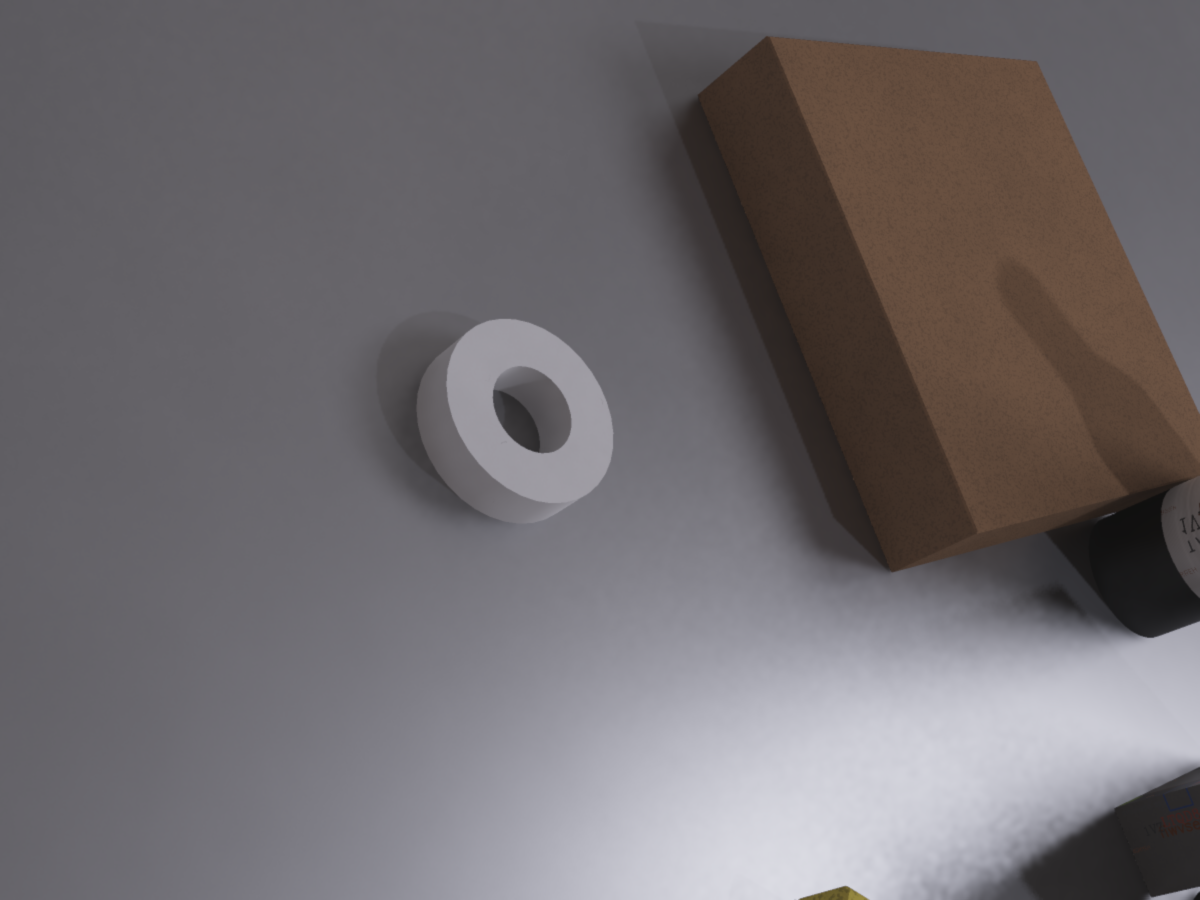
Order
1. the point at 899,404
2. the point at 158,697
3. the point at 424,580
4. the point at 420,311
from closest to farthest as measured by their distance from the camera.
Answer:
the point at 158,697
the point at 424,580
the point at 420,311
the point at 899,404

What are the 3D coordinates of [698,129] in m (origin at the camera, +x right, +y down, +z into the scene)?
(0.042, -0.137, 0.688)

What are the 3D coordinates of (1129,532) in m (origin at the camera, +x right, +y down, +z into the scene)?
(0.239, 0.037, 0.725)

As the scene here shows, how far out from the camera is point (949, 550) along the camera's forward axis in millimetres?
645

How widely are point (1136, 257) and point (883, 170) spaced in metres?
0.271

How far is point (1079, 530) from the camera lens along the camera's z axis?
74.3cm

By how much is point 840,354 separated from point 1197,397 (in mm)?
304

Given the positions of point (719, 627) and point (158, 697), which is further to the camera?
point (719, 627)

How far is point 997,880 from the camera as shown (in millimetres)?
615

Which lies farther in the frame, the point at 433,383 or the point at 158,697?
the point at 433,383

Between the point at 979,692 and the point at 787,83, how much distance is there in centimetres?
26.1

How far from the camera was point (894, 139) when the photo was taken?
0.691m

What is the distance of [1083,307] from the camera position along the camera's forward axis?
2.402ft

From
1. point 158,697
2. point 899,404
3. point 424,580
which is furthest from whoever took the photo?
point 899,404

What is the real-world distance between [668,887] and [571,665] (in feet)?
0.255

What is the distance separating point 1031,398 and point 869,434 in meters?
0.079

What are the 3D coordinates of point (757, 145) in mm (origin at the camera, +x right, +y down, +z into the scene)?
(66, -128, 675)

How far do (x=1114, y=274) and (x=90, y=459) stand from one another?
0.502 meters

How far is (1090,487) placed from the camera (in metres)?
0.677

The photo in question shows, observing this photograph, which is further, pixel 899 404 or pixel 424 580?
pixel 899 404

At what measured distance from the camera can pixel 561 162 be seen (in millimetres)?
626

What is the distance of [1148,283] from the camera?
0.879 meters

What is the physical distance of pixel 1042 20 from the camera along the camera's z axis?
92.7 centimetres
